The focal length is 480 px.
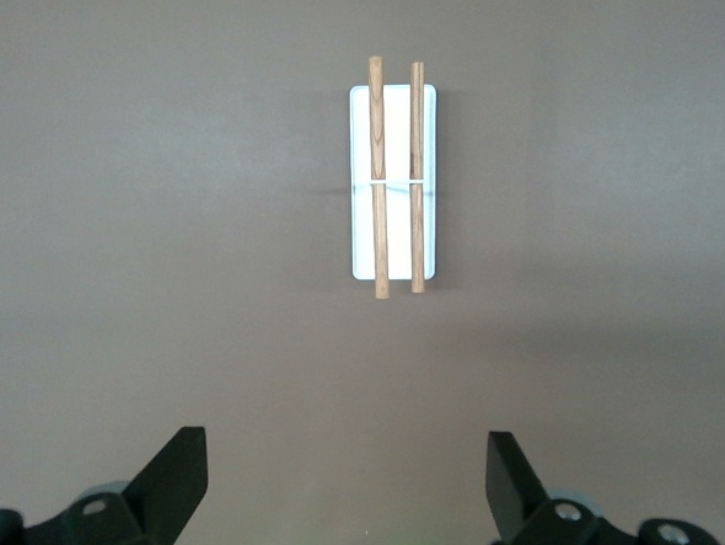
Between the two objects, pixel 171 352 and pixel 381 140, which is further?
pixel 171 352

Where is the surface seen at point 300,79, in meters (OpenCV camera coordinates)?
(-0.076, -0.239, 0.593)

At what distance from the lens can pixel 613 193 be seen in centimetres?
59.0

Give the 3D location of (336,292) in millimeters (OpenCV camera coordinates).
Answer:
(-34, 26, 629)

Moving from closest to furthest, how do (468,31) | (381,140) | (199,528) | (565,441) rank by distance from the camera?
(381,140) < (468,31) < (565,441) < (199,528)

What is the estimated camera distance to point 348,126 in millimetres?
598

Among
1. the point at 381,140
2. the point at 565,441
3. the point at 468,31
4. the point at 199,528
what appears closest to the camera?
the point at 381,140

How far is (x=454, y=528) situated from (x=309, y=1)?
0.726 metres

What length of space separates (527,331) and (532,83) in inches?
12.34

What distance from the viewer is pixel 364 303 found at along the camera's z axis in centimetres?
62.9

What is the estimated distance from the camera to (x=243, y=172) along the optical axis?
61.4 centimetres

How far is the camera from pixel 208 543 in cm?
69.4

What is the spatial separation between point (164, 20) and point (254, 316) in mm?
385

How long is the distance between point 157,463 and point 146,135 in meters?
0.579

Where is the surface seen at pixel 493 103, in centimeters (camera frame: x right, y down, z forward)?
(16.2, -20.8, 58.4)

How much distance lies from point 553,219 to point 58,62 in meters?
0.655

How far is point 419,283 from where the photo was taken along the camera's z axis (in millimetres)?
530

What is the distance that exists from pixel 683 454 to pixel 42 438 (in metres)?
0.899

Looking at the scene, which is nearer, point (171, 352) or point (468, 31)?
point (468, 31)

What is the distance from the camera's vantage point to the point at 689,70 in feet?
1.850

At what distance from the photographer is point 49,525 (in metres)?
0.113

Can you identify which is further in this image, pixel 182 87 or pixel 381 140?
pixel 182 87

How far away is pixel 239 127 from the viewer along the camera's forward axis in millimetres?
606
